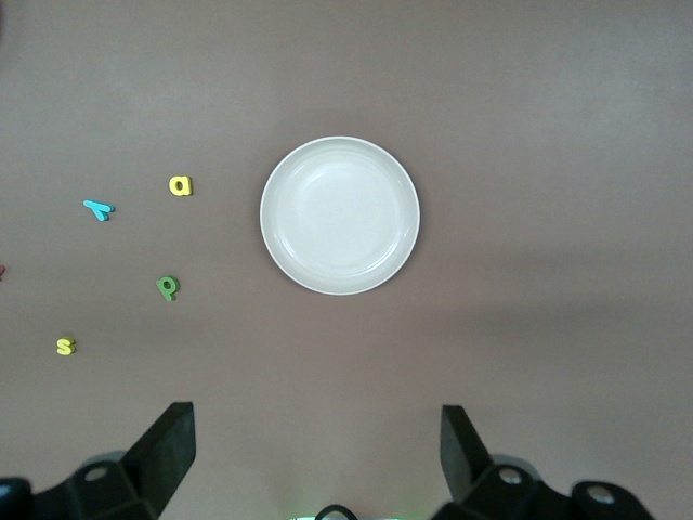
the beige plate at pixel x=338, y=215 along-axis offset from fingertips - 39 centimeters
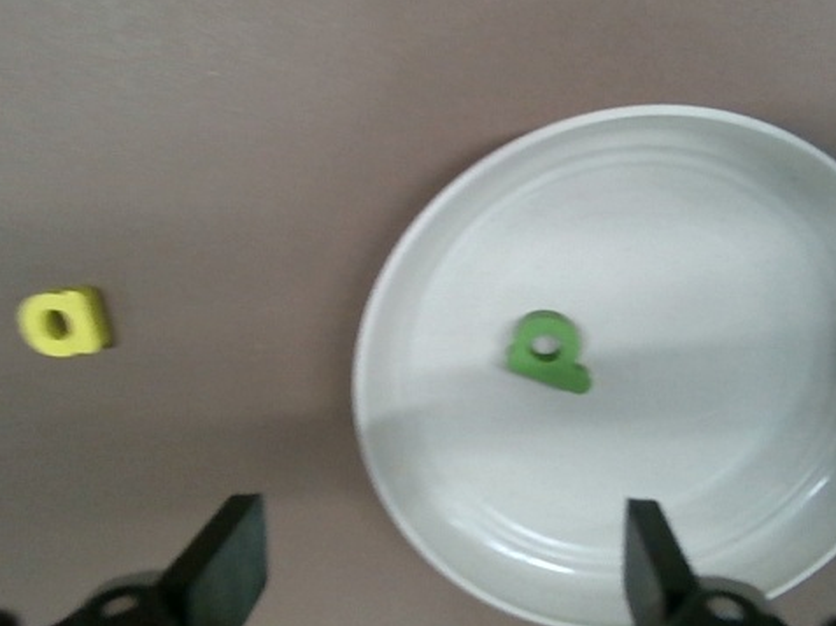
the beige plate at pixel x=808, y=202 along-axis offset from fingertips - 7 centimeters
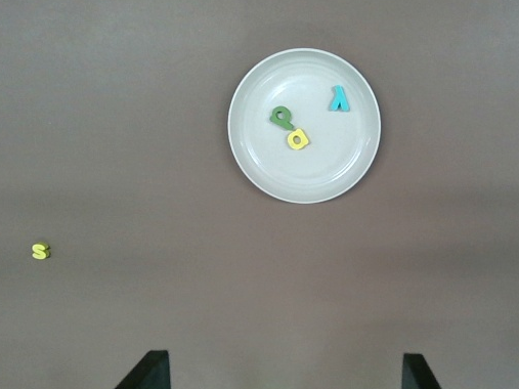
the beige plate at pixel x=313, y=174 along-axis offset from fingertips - 40 centimeters
